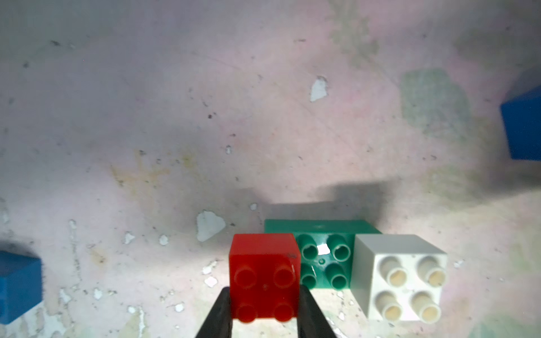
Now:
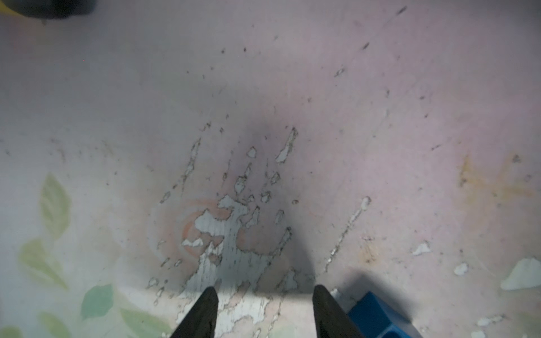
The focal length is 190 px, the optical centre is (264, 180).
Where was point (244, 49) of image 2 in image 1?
out of view
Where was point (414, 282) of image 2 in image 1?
[140, 262]
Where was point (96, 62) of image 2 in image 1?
out of view
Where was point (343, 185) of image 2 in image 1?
[53, 219]
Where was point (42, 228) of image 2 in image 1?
out of view
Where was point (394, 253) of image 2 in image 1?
[113, 248]
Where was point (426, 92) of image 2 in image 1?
[58, 139]
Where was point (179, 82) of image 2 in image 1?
out of view
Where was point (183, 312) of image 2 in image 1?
out of view
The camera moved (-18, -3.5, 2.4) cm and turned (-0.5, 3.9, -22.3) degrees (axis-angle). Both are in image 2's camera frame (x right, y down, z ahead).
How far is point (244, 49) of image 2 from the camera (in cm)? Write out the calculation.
Same point in image 1: out of view, so can't triangulate
Depth ≈ 8.0 cm
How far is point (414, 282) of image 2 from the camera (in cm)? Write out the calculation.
Same point in image 1: (140, 262)
Lens distortion: small, but non-square pixels can throw off triangulation
Depth ≈ 9.6 cm
